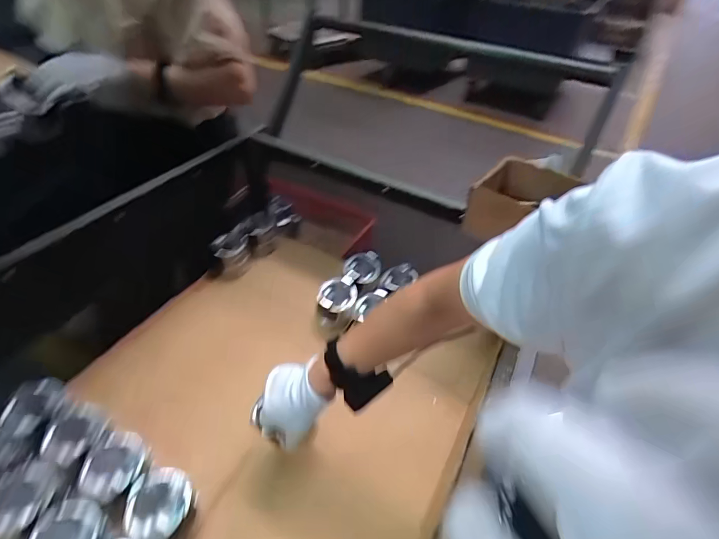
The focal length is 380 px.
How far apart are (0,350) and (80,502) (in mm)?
835

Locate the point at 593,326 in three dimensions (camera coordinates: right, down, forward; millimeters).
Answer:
(126, 30, 203)

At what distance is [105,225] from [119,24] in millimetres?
464

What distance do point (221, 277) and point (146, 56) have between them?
0.482 m

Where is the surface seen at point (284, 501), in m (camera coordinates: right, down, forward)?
(-0.114, 0.351, 0.573)

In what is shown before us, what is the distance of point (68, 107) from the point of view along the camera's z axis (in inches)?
29.50

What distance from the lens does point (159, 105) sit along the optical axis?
0.790 metres

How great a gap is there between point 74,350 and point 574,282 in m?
1.398

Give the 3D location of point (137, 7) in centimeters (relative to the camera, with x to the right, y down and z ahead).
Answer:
(-40.8, -48.2, 69.4)

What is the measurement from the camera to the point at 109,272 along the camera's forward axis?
1.042 metres

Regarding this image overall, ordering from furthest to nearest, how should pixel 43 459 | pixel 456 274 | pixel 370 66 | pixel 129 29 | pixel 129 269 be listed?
pixel 370 66, pixel 129 269, pixel 129 29, pixel 43 459, pixel 456 274

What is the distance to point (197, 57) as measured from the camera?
76.1 cm

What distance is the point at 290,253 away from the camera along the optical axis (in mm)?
979

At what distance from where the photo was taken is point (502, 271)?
0.957 feet

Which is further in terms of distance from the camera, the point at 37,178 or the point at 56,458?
the point at 37,178

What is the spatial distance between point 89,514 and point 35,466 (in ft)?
0.371

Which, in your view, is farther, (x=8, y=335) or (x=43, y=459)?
(x=8, y=335)

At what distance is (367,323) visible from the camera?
441 millimetres

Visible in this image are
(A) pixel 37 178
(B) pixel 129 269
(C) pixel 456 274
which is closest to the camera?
(C) pixel 456 274

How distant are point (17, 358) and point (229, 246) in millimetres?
770

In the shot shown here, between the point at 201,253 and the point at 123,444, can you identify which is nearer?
the point at 123,444

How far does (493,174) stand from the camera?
0.647 m

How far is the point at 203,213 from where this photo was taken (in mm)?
992
